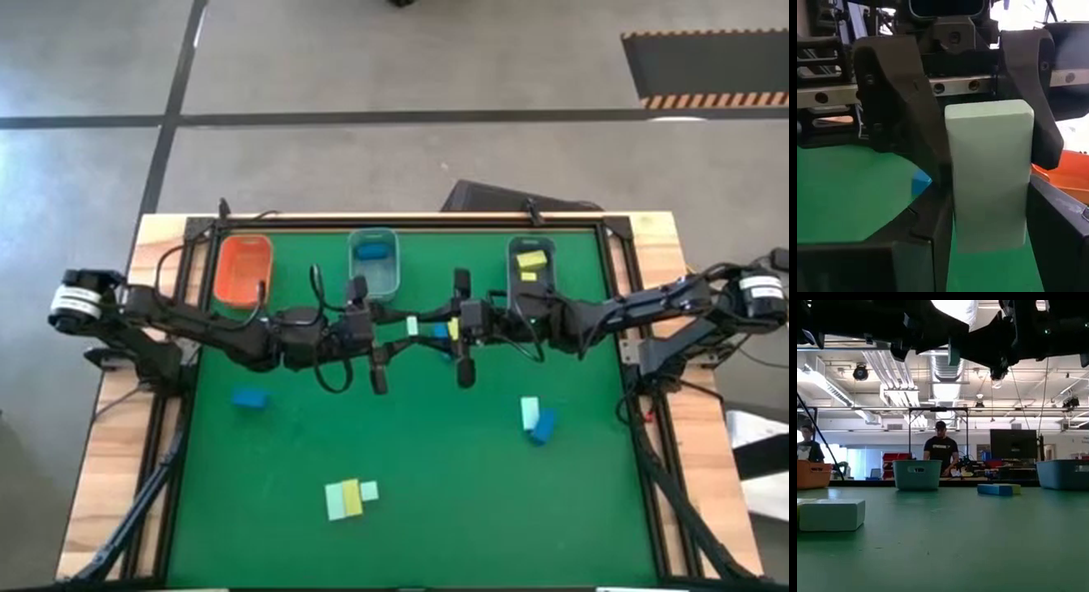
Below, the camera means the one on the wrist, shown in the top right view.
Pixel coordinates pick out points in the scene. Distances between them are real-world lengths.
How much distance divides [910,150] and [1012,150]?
0.049 meters

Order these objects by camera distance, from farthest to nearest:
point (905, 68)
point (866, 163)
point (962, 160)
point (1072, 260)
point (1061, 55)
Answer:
point (866, 163) → point (1061, 55) → point (905, 68) → point (962, 160) → point (1072, 260)

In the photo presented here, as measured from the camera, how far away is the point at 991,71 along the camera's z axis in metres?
0.156

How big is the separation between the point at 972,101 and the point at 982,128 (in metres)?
0.074

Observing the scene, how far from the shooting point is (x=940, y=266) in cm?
7.6

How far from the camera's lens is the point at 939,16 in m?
0.160

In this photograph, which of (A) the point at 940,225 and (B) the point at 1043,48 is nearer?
(A) the point at 940,225

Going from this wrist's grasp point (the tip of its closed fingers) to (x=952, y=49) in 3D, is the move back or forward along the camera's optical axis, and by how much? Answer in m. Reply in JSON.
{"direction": "forward", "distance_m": 0.042}

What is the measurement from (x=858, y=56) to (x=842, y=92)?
0.096ft

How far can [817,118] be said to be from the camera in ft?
0.527

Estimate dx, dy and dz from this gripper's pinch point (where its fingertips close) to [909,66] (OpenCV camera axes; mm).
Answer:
(-36, -53, 14)

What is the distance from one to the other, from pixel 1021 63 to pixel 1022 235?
80 mm

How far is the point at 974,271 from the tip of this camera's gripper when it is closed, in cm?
26.0

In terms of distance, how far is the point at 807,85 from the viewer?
0.484 ft

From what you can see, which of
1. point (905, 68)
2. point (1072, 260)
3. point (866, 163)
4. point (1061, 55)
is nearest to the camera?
point (1072, 260)

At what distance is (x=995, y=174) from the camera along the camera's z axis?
3.81 inches

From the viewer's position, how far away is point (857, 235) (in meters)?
0.368

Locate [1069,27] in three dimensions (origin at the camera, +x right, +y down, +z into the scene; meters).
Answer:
(0.071, -0.067, 0.141)

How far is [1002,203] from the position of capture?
10.2 cm

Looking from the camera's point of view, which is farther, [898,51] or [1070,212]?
[898,51]

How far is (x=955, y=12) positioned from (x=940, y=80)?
4.9 cm

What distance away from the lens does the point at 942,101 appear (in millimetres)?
158

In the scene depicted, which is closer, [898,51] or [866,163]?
[898,51]

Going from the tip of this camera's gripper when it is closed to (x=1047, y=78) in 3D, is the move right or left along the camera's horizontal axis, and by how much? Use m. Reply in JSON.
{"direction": "right", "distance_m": 0.036}

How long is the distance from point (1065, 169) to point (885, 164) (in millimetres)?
367

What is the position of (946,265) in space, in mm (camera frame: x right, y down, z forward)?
(1, 39, 87)

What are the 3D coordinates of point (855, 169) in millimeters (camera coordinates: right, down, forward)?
(-161, 44, 510)
